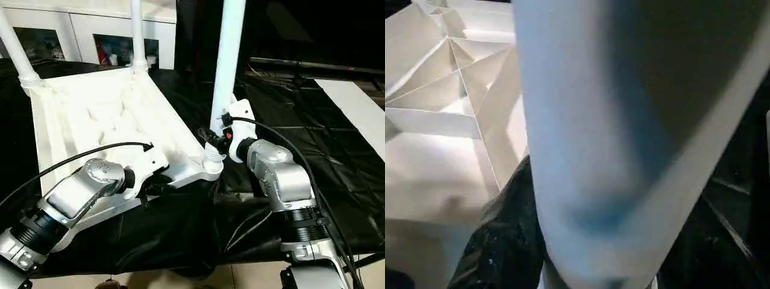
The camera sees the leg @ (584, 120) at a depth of 4.9 cm.
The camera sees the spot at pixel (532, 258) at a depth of 7.2 cm.
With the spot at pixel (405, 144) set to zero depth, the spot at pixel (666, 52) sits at -23.6 cm.
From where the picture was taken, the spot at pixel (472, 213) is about 23.3 cm away.
